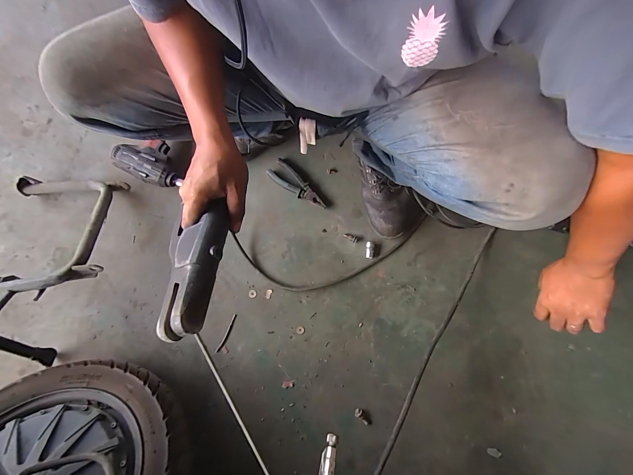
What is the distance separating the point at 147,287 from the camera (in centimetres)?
66.5

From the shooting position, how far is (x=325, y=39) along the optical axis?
0.30 meters

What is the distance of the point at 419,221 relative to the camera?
0.67 m

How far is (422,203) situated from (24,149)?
1046 millimetres

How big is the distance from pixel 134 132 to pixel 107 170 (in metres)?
0.41

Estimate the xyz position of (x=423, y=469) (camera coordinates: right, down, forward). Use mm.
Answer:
(227, 491, 587)

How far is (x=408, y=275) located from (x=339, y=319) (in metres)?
0.20

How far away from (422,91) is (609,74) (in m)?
0.20

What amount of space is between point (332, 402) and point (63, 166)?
0.89 m

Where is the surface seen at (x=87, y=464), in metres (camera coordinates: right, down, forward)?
(-0.370, 0.367, 0.448)

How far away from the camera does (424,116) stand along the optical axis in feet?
1.19

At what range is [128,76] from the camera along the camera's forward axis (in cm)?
35.8

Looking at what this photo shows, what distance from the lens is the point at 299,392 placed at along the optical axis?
620mm

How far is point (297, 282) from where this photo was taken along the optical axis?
2.180 feet

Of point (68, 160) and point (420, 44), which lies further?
point (68, 160)

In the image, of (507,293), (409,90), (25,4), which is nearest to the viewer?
(409,90)

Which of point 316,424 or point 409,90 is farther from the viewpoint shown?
point 316,424

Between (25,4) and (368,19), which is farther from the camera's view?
(25,4)

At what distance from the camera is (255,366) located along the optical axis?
0.63m

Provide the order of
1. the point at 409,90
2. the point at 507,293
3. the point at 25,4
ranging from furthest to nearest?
1. the point at 25,4
2. the point at 507,293
3. the point at 409,90

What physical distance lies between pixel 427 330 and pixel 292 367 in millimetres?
323

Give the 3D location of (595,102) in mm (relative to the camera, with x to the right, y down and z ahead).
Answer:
(227, -110, 226)

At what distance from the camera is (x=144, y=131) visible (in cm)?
41.7
